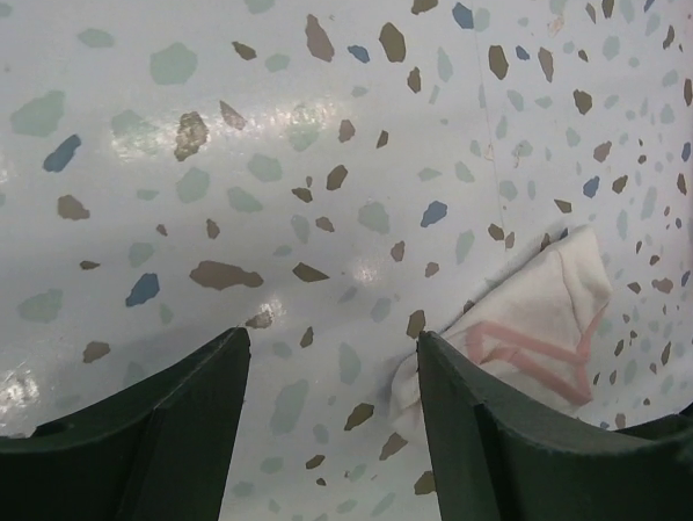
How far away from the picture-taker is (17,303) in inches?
6.50

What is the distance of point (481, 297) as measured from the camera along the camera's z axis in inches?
10.50

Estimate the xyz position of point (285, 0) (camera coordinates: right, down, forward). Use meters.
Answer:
(-0.027, -0.114, 0.198)

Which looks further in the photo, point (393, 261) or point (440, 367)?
point (393, 261)

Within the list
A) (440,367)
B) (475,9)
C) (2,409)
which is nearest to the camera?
(440,367)

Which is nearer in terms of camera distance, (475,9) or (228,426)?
(228,426)

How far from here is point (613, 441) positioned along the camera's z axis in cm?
6.0

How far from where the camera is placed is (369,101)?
0.726 ft

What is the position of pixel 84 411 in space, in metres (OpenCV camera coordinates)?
(-0.048, 0.028, 0.083)

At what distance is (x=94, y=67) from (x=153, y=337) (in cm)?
10.5

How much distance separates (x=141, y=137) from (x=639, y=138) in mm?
330

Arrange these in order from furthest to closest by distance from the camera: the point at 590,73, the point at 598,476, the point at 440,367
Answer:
the point at 590,73, the point at 440,367, the point at 598,476

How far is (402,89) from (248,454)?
0.19 m

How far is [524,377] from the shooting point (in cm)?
28.4

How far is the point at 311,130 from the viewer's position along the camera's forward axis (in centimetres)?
20.9

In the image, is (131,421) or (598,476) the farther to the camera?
(131,421)

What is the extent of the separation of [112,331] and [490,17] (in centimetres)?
24.9

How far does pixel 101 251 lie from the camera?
17.6 centimetres

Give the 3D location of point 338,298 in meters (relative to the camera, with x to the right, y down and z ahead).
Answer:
(-0.004, 0.019, 0.224)

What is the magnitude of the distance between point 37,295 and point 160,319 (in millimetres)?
44

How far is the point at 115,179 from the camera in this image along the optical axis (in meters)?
0.17

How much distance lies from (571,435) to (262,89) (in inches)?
7.08

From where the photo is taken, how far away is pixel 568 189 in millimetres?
293
